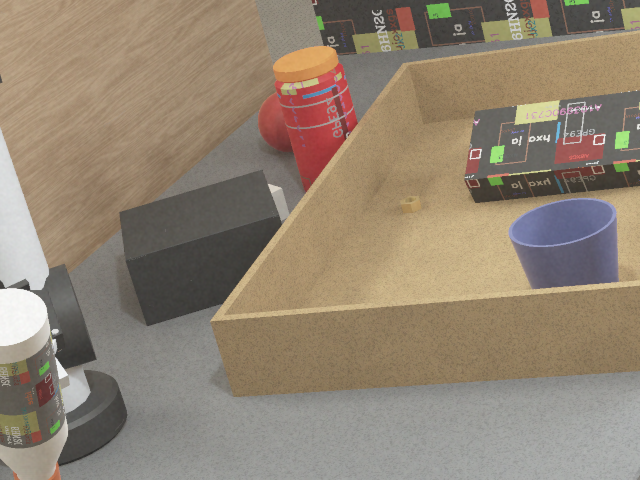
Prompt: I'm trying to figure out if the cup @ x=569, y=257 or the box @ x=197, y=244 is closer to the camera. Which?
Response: the cup

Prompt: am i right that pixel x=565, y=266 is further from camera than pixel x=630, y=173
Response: no

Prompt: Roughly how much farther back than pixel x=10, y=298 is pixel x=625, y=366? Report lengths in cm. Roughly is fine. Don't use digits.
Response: thirty-one centimetres

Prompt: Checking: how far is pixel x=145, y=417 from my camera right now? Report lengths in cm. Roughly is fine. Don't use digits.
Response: one hundred fifty-seven centimetres

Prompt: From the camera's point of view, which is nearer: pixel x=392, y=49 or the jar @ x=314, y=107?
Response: the jar @ x=314, y=107

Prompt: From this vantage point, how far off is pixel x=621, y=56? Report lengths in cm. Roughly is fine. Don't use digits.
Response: one hundred ninety-five centimetres

